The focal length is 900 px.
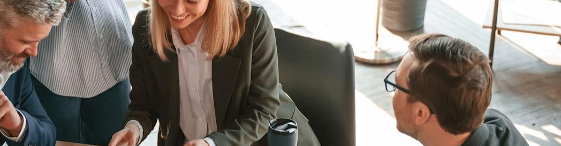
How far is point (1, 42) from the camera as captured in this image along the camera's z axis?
212cm

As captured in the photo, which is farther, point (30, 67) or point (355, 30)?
point (355, 30)

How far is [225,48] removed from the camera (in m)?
2.50

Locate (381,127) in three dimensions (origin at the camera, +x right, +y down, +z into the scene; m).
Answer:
(0.46, 0.24, 4.12)

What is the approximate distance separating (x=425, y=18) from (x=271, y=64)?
290 cm

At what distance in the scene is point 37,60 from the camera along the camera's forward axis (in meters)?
2.72

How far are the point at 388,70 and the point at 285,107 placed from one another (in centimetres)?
210

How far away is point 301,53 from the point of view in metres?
2.76

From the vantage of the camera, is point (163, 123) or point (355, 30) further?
point (355, 30)

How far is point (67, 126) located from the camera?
281 centimetres

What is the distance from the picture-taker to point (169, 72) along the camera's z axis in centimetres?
259

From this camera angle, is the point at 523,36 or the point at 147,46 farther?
the point at 523,36

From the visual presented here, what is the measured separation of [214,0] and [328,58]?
17.1 inches

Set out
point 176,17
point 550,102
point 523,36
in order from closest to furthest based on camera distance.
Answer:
point 176,17
point 550,102
point 523,36

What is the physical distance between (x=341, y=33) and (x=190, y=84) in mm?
2577

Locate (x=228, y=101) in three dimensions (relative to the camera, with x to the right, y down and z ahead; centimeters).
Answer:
(-15, 8, 259)

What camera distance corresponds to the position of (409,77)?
196cm

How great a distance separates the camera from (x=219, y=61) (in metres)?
2.53

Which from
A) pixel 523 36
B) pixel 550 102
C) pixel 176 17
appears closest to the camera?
pixel 176 17

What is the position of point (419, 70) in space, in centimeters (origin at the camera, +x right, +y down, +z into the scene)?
(29, -1, 194)

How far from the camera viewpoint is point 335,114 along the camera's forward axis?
2.78 metres

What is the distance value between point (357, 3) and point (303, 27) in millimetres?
509

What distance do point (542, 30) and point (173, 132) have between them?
101 inches
